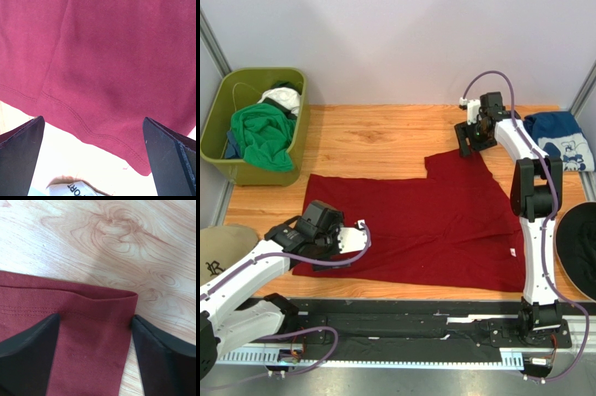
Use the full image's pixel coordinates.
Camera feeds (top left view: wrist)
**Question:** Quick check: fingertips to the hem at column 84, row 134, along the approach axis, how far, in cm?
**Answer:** 3.5 cm

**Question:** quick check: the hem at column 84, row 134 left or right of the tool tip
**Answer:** left

